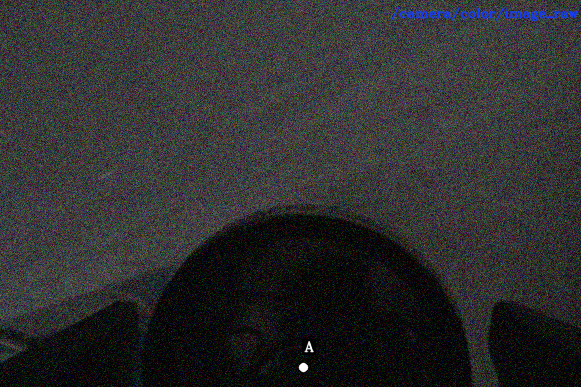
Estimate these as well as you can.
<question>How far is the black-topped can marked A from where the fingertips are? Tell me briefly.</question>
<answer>About 19 millimetres.</answer>
